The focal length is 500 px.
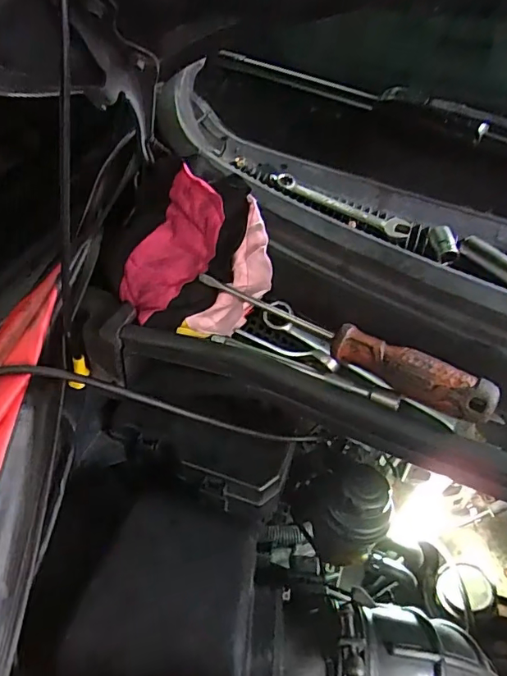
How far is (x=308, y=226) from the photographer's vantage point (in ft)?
1.256

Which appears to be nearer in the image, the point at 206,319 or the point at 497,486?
the point at 497,486

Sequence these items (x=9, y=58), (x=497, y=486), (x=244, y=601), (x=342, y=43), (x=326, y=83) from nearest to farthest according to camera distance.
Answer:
(x=497, y=486), (x=9, y=58), (x=244, y=601), (x=326, y=83), (x=342, y=43)

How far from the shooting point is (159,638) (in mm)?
381

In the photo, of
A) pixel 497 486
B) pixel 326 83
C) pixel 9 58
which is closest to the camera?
pixel 497 486

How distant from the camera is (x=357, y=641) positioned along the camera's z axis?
1.285 feet

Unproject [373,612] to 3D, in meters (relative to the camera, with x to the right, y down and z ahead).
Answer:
(0.105, 0.239, 0.435)

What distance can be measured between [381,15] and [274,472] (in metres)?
0.476

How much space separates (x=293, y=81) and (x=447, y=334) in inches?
12.49

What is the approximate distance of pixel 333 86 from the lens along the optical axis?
0.479 metres

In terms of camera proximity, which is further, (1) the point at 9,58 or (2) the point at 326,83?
(2) the point at 326,83

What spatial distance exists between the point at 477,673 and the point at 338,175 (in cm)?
44.7

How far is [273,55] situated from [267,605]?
54.2 centimetres

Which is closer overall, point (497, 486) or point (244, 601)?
point (497, 486)

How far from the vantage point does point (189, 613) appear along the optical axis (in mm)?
389

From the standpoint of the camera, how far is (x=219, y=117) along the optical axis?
1.753ft

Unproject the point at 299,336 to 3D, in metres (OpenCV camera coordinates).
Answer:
(0.035, -0.001, 0.380)

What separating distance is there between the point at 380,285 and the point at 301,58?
334mm

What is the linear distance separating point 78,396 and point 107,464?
0.148 metres

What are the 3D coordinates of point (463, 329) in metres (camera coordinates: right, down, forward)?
(0.138, -0.006, 0.327)

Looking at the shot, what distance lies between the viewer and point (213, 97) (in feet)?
1.804

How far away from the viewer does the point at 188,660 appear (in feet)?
1.222

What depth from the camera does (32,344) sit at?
0.423 meters
